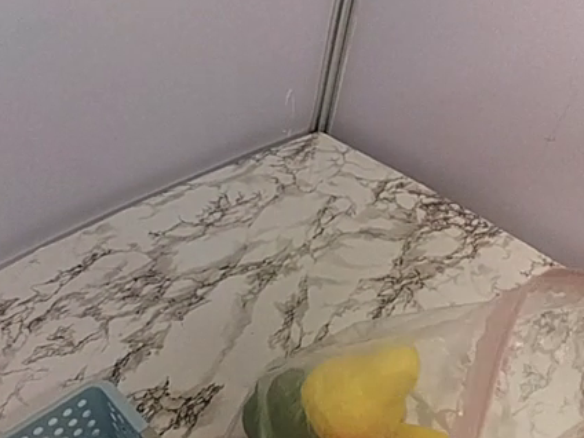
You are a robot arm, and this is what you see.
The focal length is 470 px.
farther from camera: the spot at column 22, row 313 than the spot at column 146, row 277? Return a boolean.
False
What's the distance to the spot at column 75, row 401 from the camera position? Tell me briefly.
Close to 0.329 meters.
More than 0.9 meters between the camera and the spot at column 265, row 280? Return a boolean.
False
